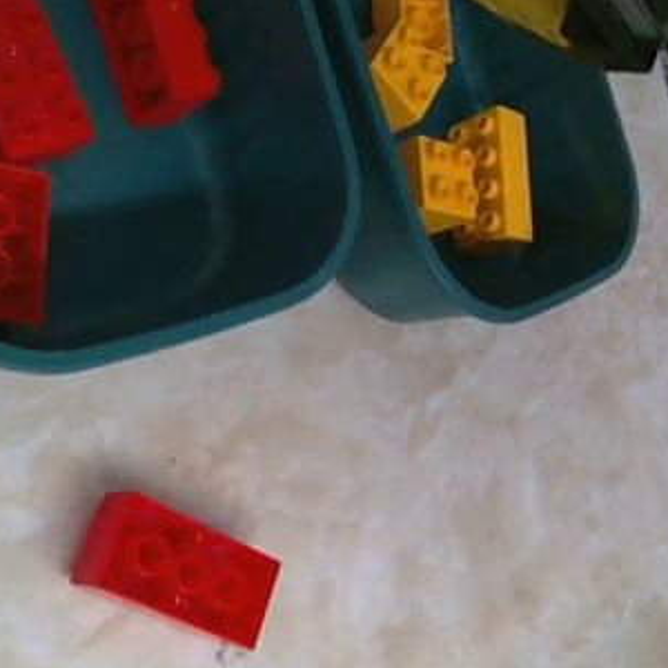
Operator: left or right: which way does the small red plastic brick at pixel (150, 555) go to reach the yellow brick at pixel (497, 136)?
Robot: Right
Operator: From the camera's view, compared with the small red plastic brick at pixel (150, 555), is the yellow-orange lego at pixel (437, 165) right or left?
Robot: Right
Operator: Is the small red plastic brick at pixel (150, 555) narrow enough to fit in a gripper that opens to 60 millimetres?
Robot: Yes
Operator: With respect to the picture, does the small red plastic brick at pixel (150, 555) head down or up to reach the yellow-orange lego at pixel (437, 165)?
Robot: Up
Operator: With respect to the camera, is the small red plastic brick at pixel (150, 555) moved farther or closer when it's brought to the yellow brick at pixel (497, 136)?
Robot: Farther
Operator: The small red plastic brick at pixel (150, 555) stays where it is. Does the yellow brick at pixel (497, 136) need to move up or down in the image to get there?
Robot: Down
